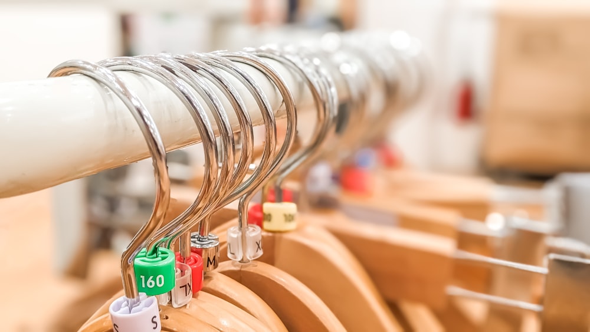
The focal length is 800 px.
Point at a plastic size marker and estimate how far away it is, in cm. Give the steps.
Pixel: (155, 271)
Edge pixels: (150, 295), (160, 247)
Apparent size = sqrt((160 - 150)^2 + (295 - 247)^2) = 49 px
Physical size ≈ 1.6 cm
Depth = focal length * physical size / apparent size = 800 * 1.6 / 49 = 26.1 cm
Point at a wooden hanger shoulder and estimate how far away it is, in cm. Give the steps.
Pixel: (409, 213)
Edge pixels: (340, 195), (457, 226)
Apparent size = sqrt((457 - 340)^2 + (226 - 195)^2) = 121 px
Physical size ≈ 7.4 cm
Depth = focal length * physical size / apparent size = 800 * 7.4 / 121 = 48.9 cm
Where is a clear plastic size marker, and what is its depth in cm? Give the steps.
Pixel: (182, 285)
Edge pixels: (179, 307), (184, 263)
Apparent size = sqrt((184 - 179)^2 + (307 - 263)^2) = 44 px
Physical size ≈ 1.5 cm
Depth = focal length * physical size / apparent size = 800 * 1.5 / 44 = 27.3 cm
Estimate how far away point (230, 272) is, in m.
0.297
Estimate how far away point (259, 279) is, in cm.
29.7
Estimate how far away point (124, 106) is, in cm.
23.5
